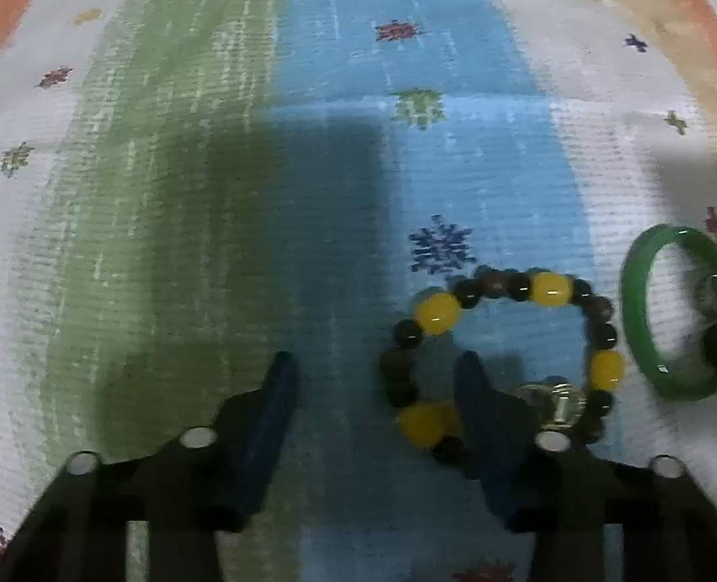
Do you have the striped cloth in sight? yes
